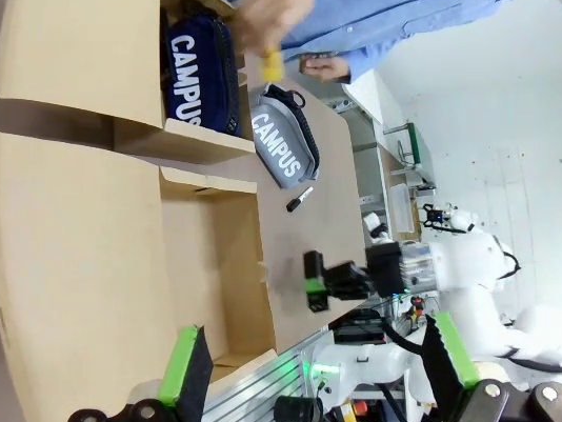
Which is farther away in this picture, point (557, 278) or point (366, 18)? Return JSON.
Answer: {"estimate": "point (557, 278)"}
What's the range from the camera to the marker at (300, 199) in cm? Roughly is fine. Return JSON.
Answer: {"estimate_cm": 82}
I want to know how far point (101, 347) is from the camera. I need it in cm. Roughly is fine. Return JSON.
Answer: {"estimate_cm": 24}
